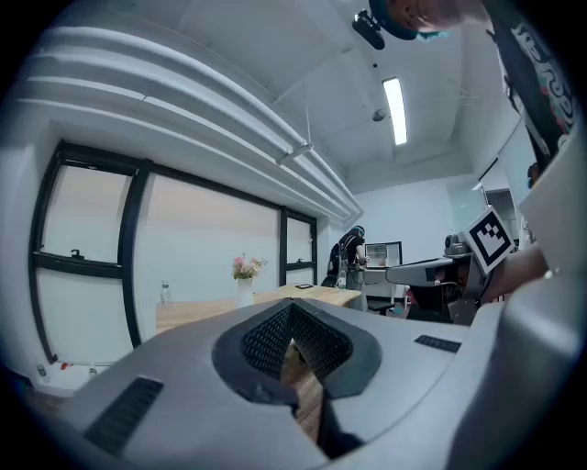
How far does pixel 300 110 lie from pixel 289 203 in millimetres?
1577

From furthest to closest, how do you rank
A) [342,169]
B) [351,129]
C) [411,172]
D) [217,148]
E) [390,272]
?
[342,169] > [411,172] > [351,129] > [217,148] > [390,272]

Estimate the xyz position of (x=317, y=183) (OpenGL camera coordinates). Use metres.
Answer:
(0.326, 0.657, -1.753)

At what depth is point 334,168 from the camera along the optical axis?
2901mm

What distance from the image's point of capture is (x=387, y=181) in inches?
111.14

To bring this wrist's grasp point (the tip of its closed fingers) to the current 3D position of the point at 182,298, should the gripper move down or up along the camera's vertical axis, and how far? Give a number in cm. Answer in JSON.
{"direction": "down", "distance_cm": 53.6}

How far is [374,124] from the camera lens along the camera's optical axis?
195.9 centimetres

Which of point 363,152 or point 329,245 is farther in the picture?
point 363,152

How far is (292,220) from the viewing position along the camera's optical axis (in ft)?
7.375

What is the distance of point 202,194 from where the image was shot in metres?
1.213

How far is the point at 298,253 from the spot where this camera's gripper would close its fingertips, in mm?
2224

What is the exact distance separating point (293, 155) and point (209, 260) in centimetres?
128.8

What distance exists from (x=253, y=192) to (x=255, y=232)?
494 mm

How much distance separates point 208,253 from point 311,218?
6.153ft

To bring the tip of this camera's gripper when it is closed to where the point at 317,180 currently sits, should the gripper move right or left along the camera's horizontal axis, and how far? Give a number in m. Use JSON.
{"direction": "right", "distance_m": 0.307}

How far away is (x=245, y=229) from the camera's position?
158.5cm

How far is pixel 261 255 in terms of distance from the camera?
173.5 centimetres

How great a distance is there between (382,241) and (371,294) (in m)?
1.172

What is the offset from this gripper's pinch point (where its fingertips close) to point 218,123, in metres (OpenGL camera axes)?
(-0.549, 0.851, -0.671)

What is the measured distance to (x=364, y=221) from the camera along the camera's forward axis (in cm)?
311.5

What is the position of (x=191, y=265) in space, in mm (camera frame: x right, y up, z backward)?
(-933, -302, -1085)

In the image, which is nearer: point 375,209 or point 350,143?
point 350,143

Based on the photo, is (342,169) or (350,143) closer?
(350,143)

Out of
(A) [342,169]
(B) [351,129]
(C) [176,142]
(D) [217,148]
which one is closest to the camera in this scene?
(C) [176,142]

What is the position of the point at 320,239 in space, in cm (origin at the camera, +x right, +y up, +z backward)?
(52.4, -12.1, -260.6)

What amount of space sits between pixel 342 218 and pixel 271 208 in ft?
6.654

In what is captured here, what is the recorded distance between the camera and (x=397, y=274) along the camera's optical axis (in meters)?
0.193
